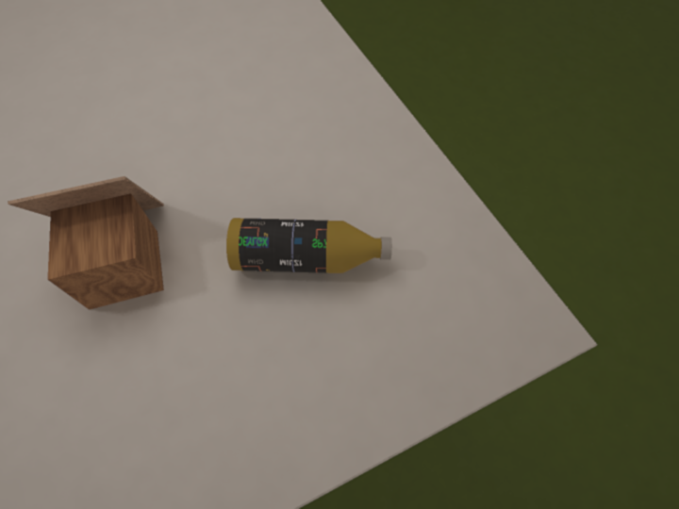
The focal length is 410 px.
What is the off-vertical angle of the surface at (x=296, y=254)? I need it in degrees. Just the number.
40

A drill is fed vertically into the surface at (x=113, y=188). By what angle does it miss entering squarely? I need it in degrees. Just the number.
64

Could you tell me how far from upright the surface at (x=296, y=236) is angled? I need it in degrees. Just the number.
80

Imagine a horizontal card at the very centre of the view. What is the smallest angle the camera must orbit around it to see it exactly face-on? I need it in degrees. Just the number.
30

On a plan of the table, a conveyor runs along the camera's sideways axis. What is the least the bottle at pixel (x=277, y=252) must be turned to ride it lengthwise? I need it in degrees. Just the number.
1

